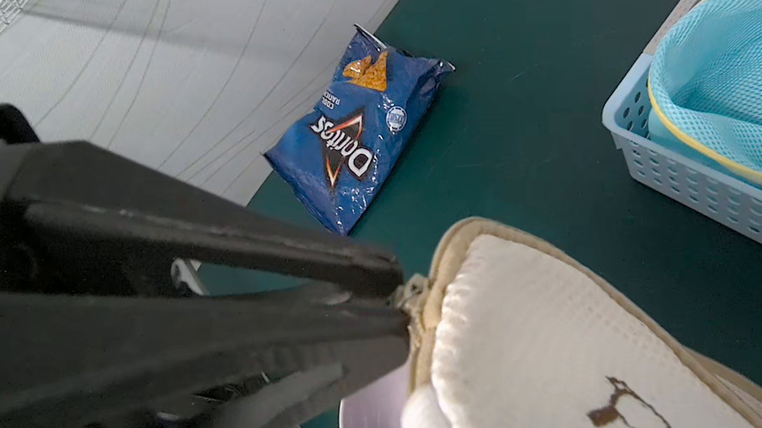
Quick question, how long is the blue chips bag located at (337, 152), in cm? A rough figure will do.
about 20 centimetres
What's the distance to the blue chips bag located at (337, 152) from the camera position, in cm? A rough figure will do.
about 56 centimetres
